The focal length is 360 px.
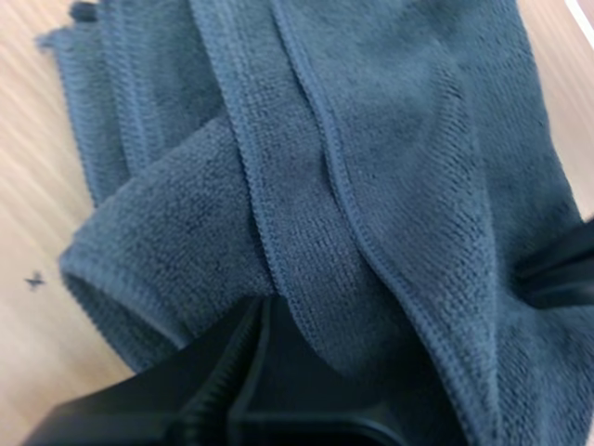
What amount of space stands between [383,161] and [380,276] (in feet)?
0.147

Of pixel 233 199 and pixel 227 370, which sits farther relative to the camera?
pixel 233 199

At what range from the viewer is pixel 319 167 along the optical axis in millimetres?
133

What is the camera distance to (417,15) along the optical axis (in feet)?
0.537

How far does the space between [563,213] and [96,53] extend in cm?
21.1

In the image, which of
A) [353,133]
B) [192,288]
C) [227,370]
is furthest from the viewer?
[353,133]

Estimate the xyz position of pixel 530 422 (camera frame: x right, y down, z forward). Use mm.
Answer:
(77, 68, 122)

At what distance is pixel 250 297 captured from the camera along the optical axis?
117 mm

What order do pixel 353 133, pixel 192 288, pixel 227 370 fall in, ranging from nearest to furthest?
pixel 227 370 < pixel 192 288 < pixel 353 133

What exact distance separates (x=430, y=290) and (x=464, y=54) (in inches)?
4.57

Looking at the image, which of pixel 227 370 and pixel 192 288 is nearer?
pixel 227 370

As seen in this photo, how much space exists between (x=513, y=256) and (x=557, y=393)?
5.6 centimetres

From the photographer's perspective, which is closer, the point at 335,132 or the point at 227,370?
the point at 227,370

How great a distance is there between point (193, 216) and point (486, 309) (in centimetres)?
10.1

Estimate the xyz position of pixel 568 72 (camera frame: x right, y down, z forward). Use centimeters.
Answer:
(16.9, -9.6, 22.8)

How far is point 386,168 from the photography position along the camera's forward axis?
0.458 ft

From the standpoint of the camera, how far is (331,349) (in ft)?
0.412

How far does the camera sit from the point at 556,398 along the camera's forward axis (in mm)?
133

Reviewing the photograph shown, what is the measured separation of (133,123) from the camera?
12.6 cm

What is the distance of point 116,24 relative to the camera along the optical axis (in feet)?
0.425

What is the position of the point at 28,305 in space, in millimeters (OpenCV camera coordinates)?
(-89, 27, 116)

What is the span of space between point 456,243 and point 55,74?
6.20 inches

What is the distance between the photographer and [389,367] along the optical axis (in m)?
0.128
